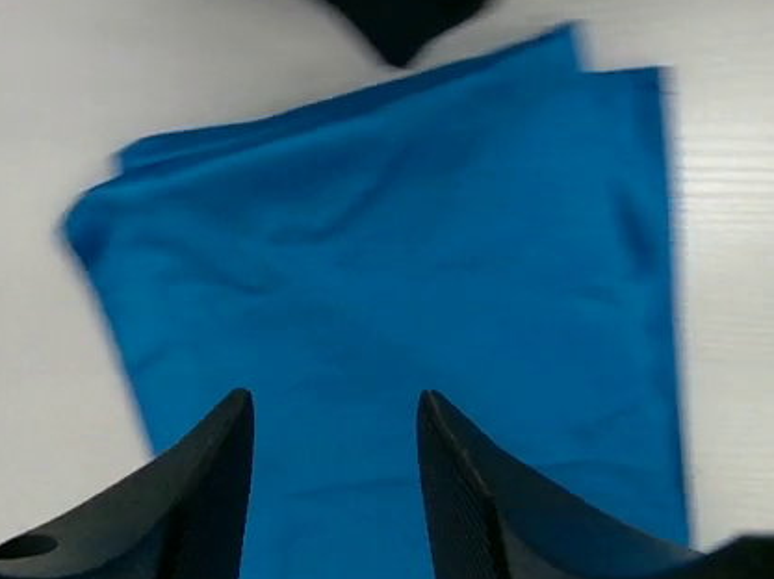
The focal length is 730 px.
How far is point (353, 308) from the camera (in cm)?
34.0
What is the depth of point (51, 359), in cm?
39.1
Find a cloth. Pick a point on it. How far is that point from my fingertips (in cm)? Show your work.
Where the fingertips would meet: at (332, 409), depth ≈ 14.9 cm
Cloth: at (451, 231), depth ≈ 32.3 cm
Forward = object depth − fingertip depth = 32.3 − 14.9 = 17.4 cm
Right of the fingertips ≈ 4.9 cm
Down from the fingertips ≈ -5.7 cm
Total distance = √(forward² + right² + down²) = √(17.4² + 4.9² + (-5.7)²) = 19.0 cm
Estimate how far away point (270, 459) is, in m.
0.365
